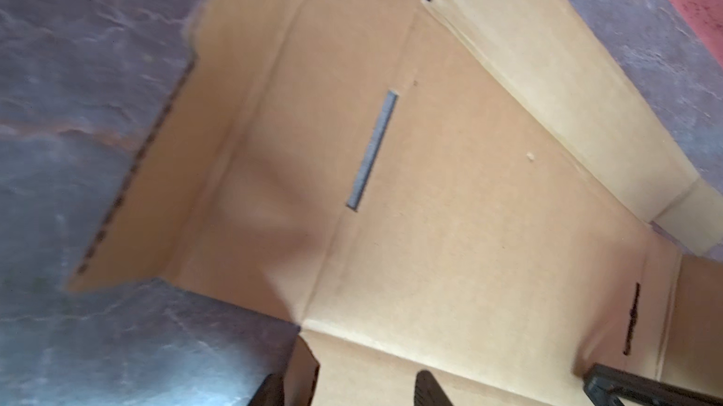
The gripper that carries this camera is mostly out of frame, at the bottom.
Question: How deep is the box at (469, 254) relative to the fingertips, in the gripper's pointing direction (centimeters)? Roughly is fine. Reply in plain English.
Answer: Estimated 8 centimetres.

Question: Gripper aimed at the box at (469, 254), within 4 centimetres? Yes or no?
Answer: No.

